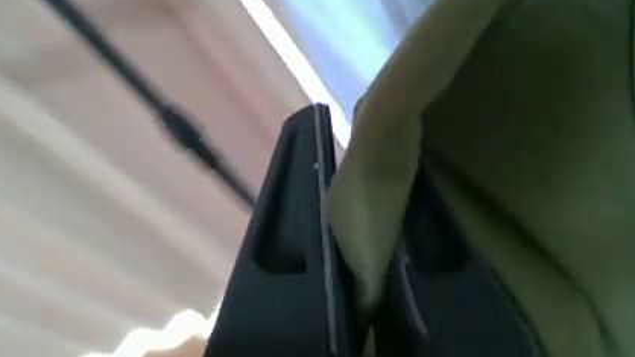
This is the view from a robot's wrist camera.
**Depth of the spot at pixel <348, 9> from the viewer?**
Approximately 0.553 metres.

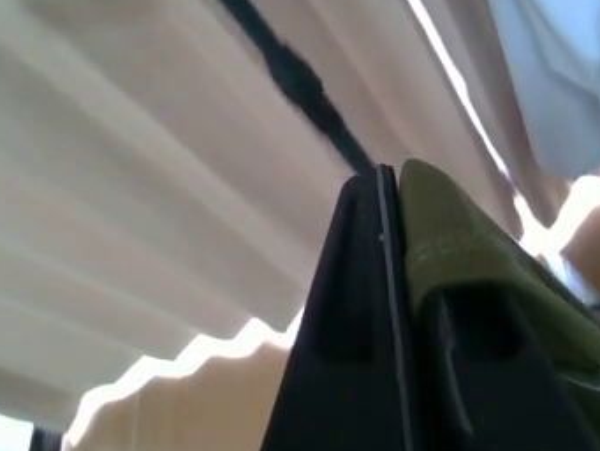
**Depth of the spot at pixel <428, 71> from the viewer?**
Approximately 0.857 metres.

